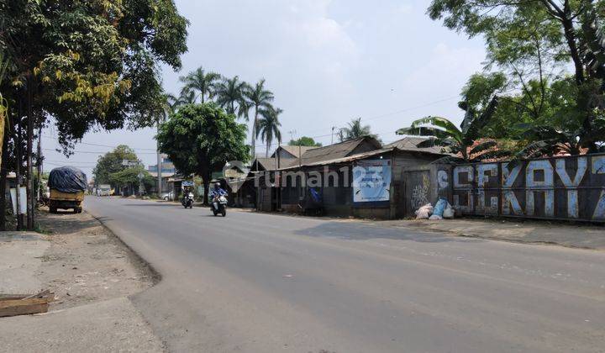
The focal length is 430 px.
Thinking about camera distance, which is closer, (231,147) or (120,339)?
(120,339)

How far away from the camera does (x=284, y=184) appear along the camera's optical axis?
29.8 meters

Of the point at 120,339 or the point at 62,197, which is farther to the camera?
the point at 62,197

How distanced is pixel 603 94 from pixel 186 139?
107 feet

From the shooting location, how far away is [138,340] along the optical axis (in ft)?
14.9

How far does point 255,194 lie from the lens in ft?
114

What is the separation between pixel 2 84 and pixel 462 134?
17.3 metres

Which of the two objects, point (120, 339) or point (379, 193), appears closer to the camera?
point (120, 339)

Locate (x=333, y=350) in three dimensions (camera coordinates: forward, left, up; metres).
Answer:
(4.04, -0.28, -1.62)

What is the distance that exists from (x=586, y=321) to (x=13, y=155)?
2156cm

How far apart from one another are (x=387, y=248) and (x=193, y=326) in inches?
248

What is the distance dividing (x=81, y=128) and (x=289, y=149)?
1544 inches

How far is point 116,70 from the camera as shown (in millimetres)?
14445

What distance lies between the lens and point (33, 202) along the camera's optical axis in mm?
14797

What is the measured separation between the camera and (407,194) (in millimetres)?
20422

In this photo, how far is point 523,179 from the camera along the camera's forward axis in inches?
614

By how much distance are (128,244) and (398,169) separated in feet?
43.4

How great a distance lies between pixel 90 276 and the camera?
8.25 m

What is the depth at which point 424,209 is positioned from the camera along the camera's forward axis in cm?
1842

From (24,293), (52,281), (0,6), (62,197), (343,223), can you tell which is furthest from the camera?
(62,197)

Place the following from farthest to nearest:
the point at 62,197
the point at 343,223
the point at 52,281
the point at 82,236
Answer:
the point at 62,197 > the point at 343,223 > the point at 82,236 > the point at 52,281

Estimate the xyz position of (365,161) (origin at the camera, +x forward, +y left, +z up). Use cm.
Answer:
(2170, -317, 73)

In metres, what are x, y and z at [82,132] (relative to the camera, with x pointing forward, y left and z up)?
(19.38, 9.79, 1.97)
